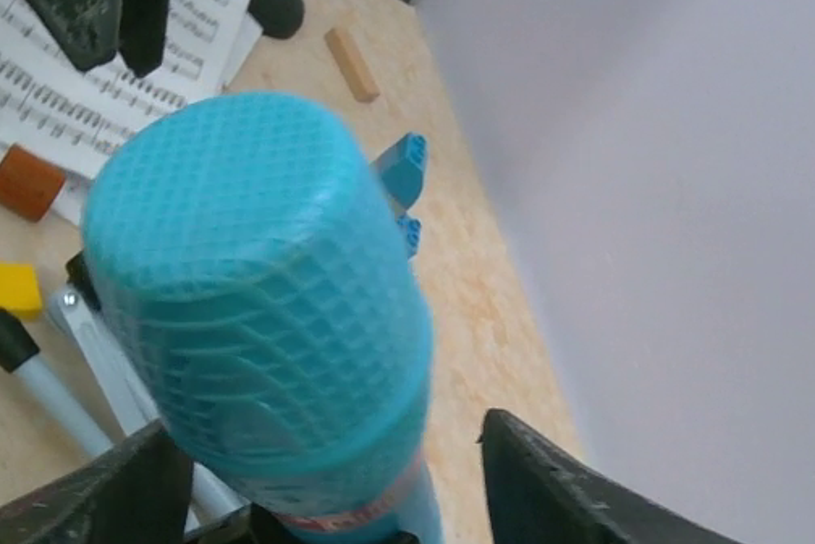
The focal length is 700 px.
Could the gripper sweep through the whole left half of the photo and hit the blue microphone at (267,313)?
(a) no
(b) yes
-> b
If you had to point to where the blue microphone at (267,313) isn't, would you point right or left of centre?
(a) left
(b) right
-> b
